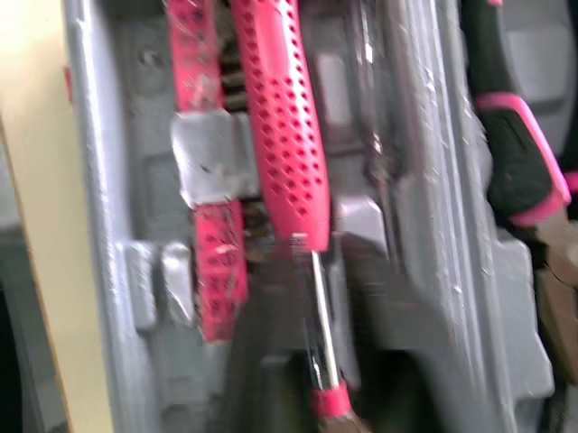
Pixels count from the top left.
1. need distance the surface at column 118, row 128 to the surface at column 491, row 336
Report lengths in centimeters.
about 15.0 cm
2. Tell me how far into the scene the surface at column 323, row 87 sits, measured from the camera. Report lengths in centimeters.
about 12.7 cm
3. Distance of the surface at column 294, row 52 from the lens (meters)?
about 0.115 m
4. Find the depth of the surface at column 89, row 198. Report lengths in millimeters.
about 120 mm
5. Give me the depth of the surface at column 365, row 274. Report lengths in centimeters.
about 7.4 cm
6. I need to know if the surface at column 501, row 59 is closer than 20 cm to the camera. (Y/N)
Y
